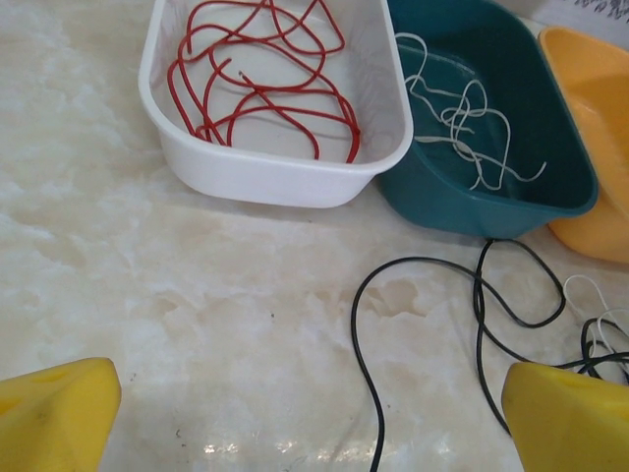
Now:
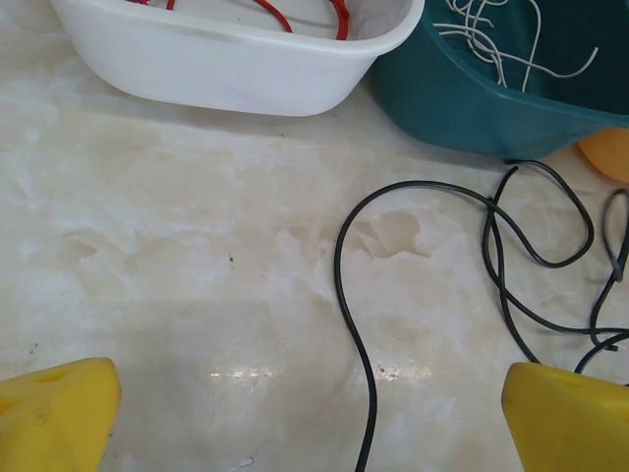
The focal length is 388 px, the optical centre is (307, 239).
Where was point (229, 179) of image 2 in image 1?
[271, 254]
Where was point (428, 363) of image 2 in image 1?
[426, 402]
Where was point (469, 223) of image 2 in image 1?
[458, 290]
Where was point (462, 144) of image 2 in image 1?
[449, 227]
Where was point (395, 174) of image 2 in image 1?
[398, 251]
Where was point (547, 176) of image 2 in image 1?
[523, 251]
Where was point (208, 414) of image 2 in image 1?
[255, 434]
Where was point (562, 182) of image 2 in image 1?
[536, 256]
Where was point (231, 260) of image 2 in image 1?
[272, 315]
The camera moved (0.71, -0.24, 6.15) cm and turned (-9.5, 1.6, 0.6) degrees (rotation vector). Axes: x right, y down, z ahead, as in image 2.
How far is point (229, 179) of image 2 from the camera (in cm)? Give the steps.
Match in image 1: (271, 254)
Lens distortion: small
Corrected for the turn = (271, 254) rotated by (9.5, -1.6, -0.6) degrees = (260, 190)
Shift in x = 260 - 229 = 31 px
Pixels from centre = 260 - 307 = -47 px
Depth = (focal length * move right - pixels from centre * move ahead) / shift = (388 * 0.71 - (-47) * 6.15) / 31 = (275.48 - (-289.05)) / 31 = 564.53 / 31 = 18.2 cm
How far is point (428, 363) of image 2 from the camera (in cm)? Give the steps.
Match in image 1: (426, 402)
Lens distortion: small
Corrected for the turn = (426, 402) rotated by (9.5, -1.6, -0.6) degrees = (410, 329)
Shift in y = 329 - 363 = -34 px
Pixels from centre = 329 - 239 = 90 px
Depth = (focal length * move down - pixels from centre * move ahead) / shift = (388 * (-0.24) - 90 * 6.15) / (-34) = (-93.12 - 553.5) / (-34) = -646.62 / (-34) = 19.0 cm
